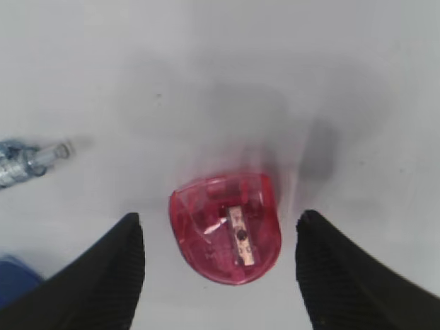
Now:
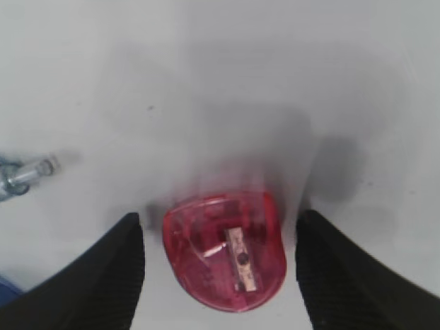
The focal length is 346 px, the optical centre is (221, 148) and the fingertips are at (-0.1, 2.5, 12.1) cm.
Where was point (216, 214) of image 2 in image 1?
[217, 193]
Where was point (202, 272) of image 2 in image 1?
[205, 247]
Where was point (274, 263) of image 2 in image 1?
[270, 239]
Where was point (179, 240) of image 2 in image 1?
[184, 218]
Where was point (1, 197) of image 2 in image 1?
[21, 179]
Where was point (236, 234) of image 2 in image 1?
[236, 213]
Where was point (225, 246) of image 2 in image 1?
[225, 222]
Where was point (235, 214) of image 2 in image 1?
[235, 194]
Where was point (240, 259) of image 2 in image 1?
[239, 235]
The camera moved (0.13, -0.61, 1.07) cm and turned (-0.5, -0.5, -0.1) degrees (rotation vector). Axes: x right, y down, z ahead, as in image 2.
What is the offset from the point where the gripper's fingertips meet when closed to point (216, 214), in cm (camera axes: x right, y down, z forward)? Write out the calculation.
In image 1: (217, 193)
Lens distortion: small
Without the rotation = (217, 193) rotated by (0.5, 0.5, 0.1) degrees = (220, 190)
Disparity in y = 190 - 214 = -24 px
Pixels from centre = 190 - 148 = 42 px
Depth = (focal length * move down - pixels from centre * move ahead) / disparity = (346 * (-0.61) - 42 * 1.07) / (-24) = (-211.06 - 44.94) / (-24) = -256 / (-24) = 10.7 cm
Right of the camera = (x - centre x) * depth / focal length = (216 - 221) * 10.7 / 346 = -0.2 cm
Down from the camera = (y - centre y) * depth / focal length = (214 - 148) * 10.7 / 346 = 2.0 cm
Offset = (right, down, depth) - fingertips = (-0.2, 2.0, 10.7) - (-0.1, 2.5, 12.1) = (-0.1, -0.5, -1.4) cm
Would the fingertips close on that exact spot? maybe
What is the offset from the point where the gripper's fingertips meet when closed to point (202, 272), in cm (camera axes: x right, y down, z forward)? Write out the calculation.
In image 1: (205, 247)
Lens distortion: small
Without the rotation = (205, 247) rotated by (0.5, 0.5, 0.1) degrees = (208, 244)
Disparity in y = 244 - 272 = -28 px
Pixels from centre = 244 - 148 = 96 px
Depth = (focal length * move down - pixels from centre * move ahead) / disparity = (346 * (-0.61) - 96 * 1.07) / (-28) = (-211.06 - 102.72) / (-28) = -313.78 / (-28) = 11.2 cm
Right of the camera = (x - centre x) * depth / focal length = (202 - 221) * 11.2 / 346 = -0.6 cm
Down from the camera = (y - centre y) * depth / focal length = (272 - 148) * 11.2 / 346 = 4.0 cm
Offset = (right, down, depth) - fingertips = (-0.6, 4.0, 11.2) - (-0.1, 2.5, 12.1) = (-0.5, 1.5, -0.9) cm
Would the fingertips close on that exact spot? yes
